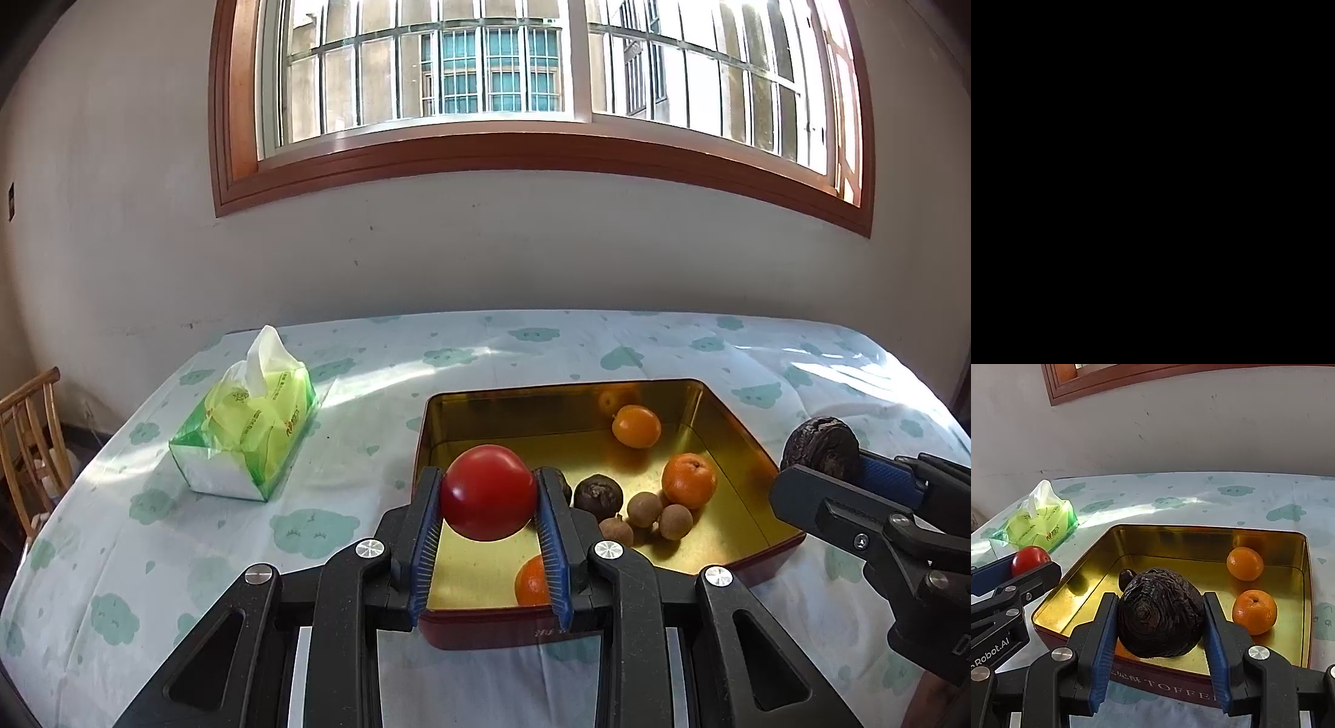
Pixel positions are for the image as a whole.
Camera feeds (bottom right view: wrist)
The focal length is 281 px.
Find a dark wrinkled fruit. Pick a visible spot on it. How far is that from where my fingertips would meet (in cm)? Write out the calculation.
Where the fingertips would meet: at (1161, 606), depth ≈ 12.9 cm
Dark wrinkled fruit: at (1161, 615), depth ≈ 10.2 cm
Forward = object depth - fingertip depth = 10.2 - 12.9 = -2.7 cm
Right of the fingertips ≈ 0.0 cm
Down from the fingertips ≈ -0.4 cm
Total distance = sqrt(forward^2 + right^2 + down^2) = sqrt((-2.7)^2 + 0.0^2 + (-0.4)^2) = 2.7 cm
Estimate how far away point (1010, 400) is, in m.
0.948
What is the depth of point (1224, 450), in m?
0.665
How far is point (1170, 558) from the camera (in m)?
0.353
